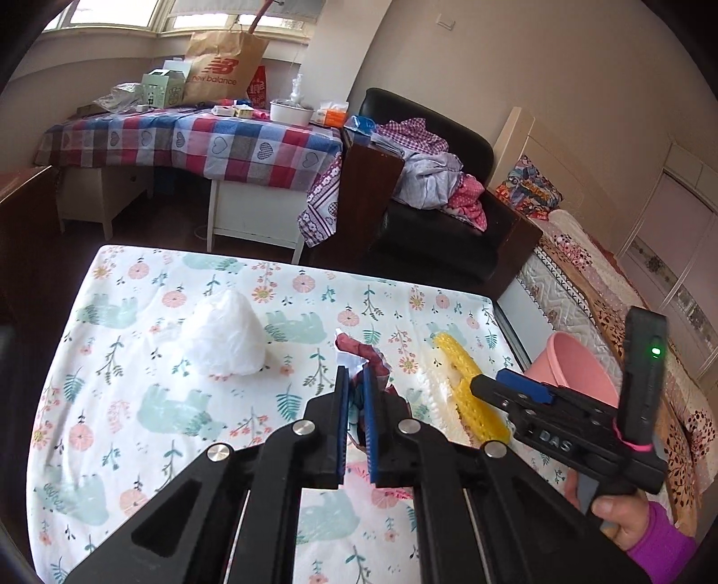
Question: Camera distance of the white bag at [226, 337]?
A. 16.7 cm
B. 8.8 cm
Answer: A. 16.7 cm

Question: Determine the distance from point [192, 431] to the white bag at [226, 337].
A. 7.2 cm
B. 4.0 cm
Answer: A. 7.2 cm

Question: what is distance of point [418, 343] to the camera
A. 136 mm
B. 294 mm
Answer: B. 294 mm

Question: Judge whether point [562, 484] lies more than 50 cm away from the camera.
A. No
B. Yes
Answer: A. No

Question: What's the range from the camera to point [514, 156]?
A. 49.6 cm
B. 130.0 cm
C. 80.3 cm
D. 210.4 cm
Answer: B. 130.0 cm

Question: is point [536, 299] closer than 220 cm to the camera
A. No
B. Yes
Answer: B. Yes

